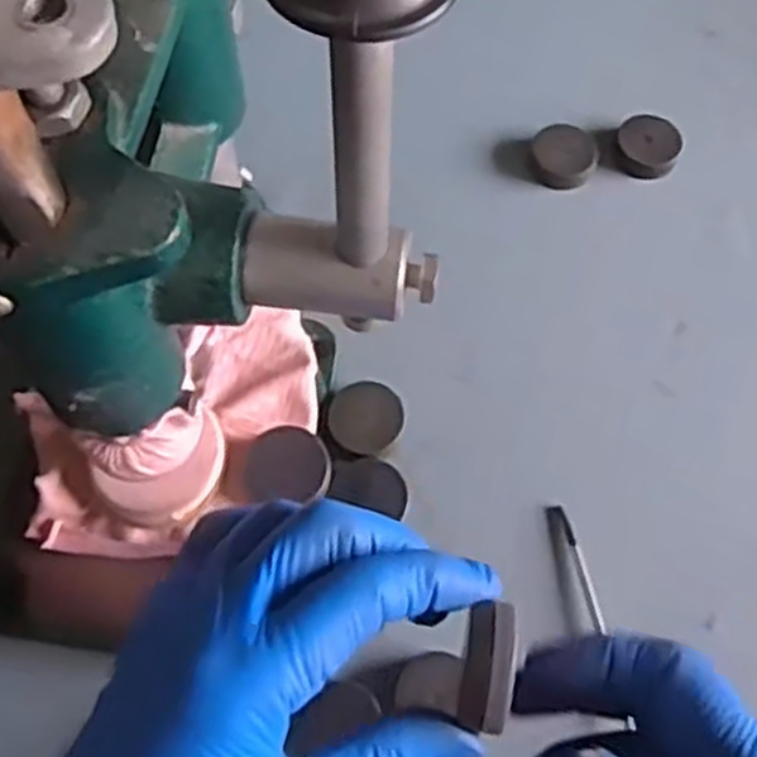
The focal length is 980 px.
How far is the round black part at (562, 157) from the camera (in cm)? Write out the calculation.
Edge pixels: (527, 157), (599, 157)
True size ≈ 3.7 cm
Size in the image = 599 - 527 = 72 px
Distance = focal length × true size / size in the image = 980 × 3.7 / 72 = 50.4 cm
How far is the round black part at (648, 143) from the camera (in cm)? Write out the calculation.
Edge pixels: (613, 146), (683, 146)
True size ≈ 3.6 cm
Size in the image = 683 - 613 = 70 px
Distance = focal length × true size / size in the image = 980 × 3.6 / 70 = 50.4 cm
